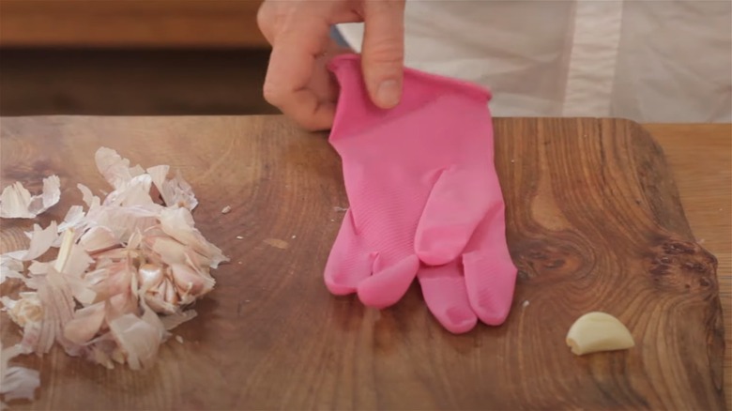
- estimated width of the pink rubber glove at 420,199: 8.7 cm
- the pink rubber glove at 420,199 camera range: 75.1 cm
